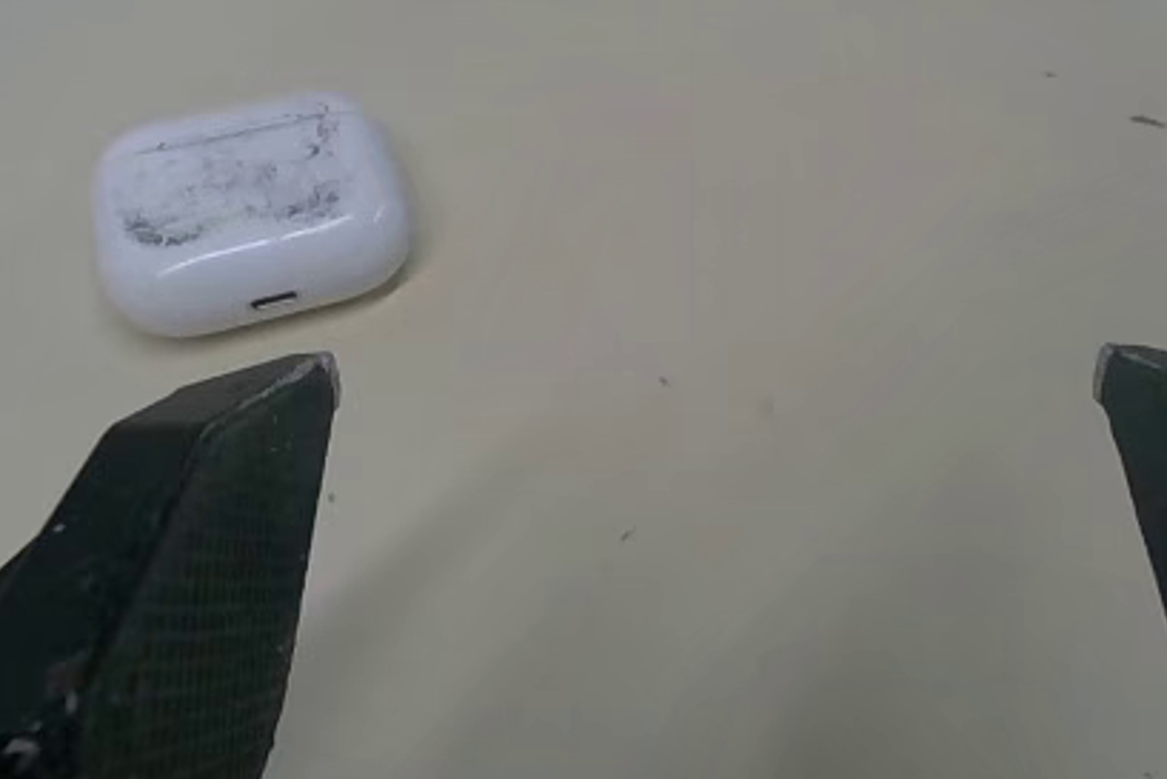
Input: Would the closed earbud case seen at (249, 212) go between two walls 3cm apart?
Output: no
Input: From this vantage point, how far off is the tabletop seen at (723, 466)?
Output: About 18.6cm from the camera.
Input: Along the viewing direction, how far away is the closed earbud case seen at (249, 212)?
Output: It's about 19.1cm away.
